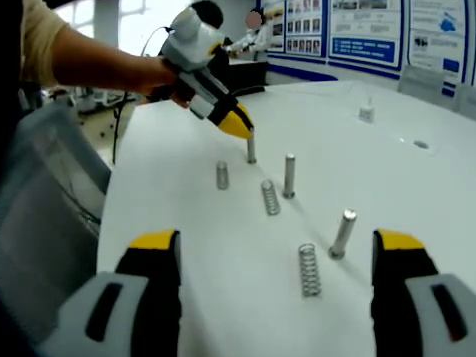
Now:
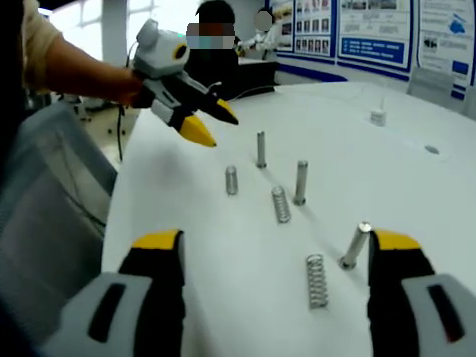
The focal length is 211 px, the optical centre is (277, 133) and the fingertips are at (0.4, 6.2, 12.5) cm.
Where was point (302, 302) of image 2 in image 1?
[295, 291]
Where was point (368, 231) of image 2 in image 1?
[354, 220]
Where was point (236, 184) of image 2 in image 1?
[227, 179]
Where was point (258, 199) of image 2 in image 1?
[248, 193]
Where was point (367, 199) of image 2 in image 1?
[355, 191]
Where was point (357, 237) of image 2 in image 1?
[343, 225]
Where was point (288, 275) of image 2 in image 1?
[279, 265]
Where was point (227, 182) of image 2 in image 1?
[218, 177]
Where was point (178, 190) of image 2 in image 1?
[171, 186]
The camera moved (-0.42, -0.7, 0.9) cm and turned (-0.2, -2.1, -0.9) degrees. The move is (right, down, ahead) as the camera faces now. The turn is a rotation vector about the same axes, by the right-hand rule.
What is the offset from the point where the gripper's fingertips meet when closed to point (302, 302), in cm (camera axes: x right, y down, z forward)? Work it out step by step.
Same point in image 1: (295, 291)
Lens distortion: too large to triangulate
Depth by eye ≈ 13.2 cm
Right of the camera ≈ 2.1 cm
Down from the camera ≈ 13.9 cm
From the fingertips = (right, down, depth) − fingertips = (2.1, 13.9, 13.2) − (0.4, 6.2, 12.5) = (1.7, 7.7, 0.7) cm
Would the fingertips close on that exact spot? no
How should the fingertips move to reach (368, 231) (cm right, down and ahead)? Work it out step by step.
Same point in image 1: (354, 220)
Lens distortion: too large to triangulate
Depth by eye ≈ 13.9 cm
Right of the camera ≈ 7.0 cm
Down from the camera ≈ 7.5 cm
From the fingertips = (right, down, depth) − fingertips = (7.0, 7.5, 13.9) − (0.4, 6.2, 12.5) = (6.6, 1.3, 1.4) cm
Would the fingertips close on that exact spot? no
